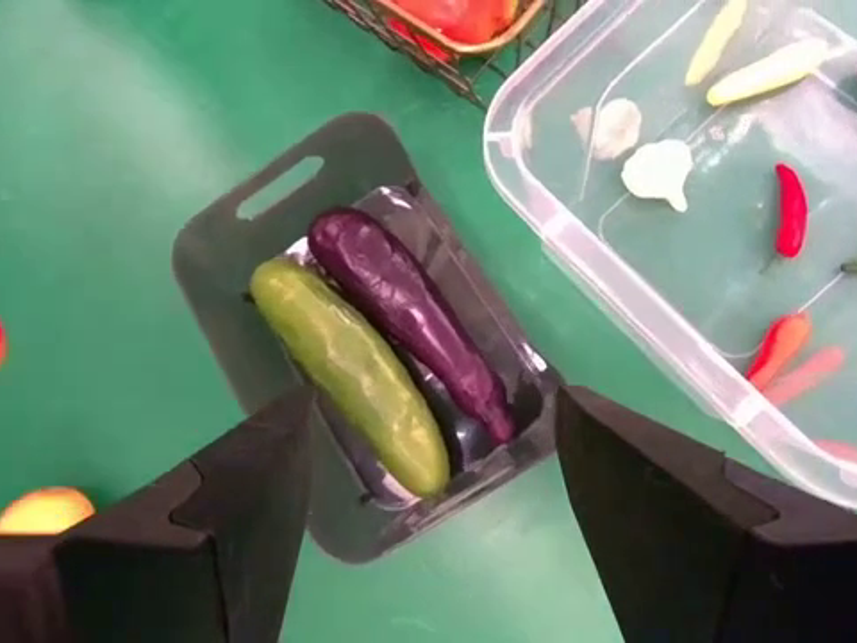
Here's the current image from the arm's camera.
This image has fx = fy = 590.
The green cucumber at <349, 374> length?
A. 4 inches
B. 9 inches
C. 6 inches
C
So how far is the green cucumber at <349, 374> from the purple eggplant at <407, 318>?
A. 3 inches
B. 2 inches
C. 1 inch
B
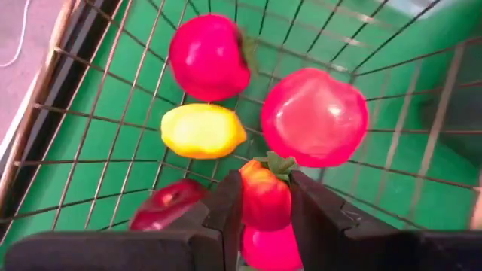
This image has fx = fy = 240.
The lemon at <201, 129> length? Answer in inches. No need to be exact.
3 inches
So how far is the small red fruit at <265, 197> from the dark-red apple at <163, 207>?
A. 4 inches
B. 9 inches
C. 18 inches
D. 2 inches
A
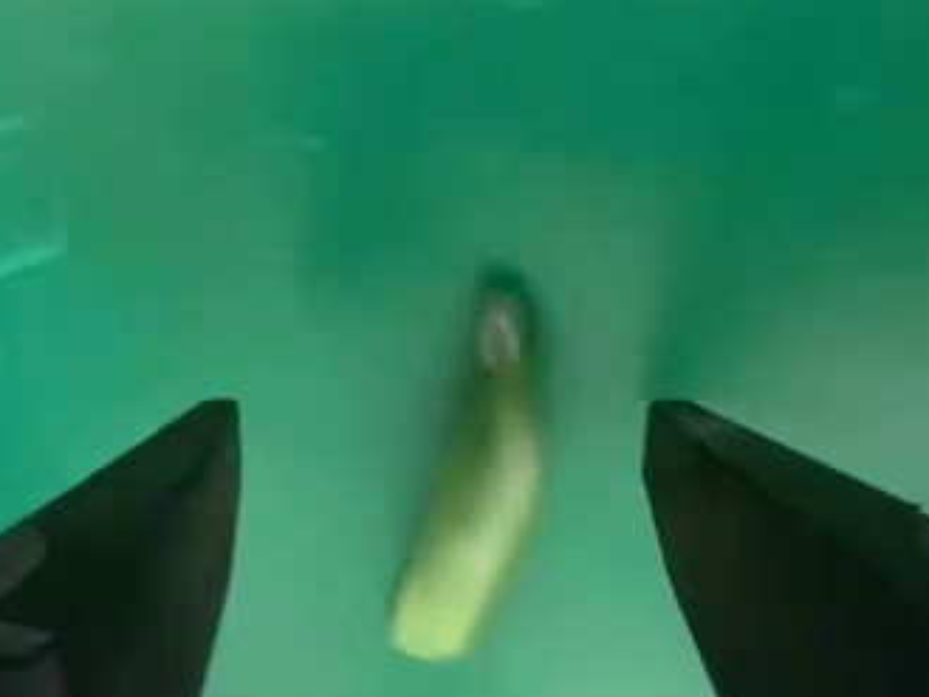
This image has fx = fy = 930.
The small yellow-green chili at <467, 531> length?
A. 2 inches
B. 1 inch
A
